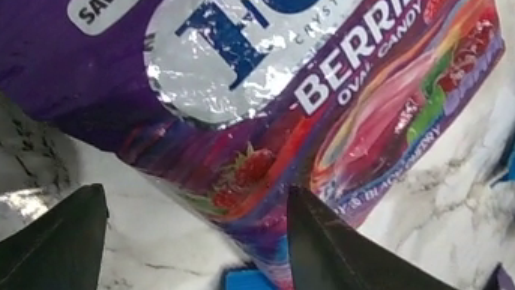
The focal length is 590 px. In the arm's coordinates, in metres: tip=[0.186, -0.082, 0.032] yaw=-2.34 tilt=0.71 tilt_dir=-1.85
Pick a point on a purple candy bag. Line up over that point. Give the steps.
Purple candy bag: at (263, 17)
Spot straight below the gripper: (193, 203)
Error right in the picture ≈ 0.017 m
Error up in the picture ≈ 0.047 m
Picture right, in the arm's axes = (cos(yaw), sin(yaw)) = (cos(-2.34), sin(-2.34)) = (-0.696, -0.718)
Picture up, in the arm's axes = (-sin(yaw), cos(yaw)) = (0.718, -0.696)
Move = error right × picture right + error up × picture up = 0.017 × (-0.696, -0.718) + 0.047 × (0.718, -0.696) = (0.022, -0.045) m
New position = tip + move = (0.186, -0.082) + (0.022, -0.045) = (0.208, -0.127) m
Length of the move = √(0.022² + (-0.045)²) = 0.050 m
Lined up before moving (within 0.02 m)? 0.050 ≥ 0.02, so no
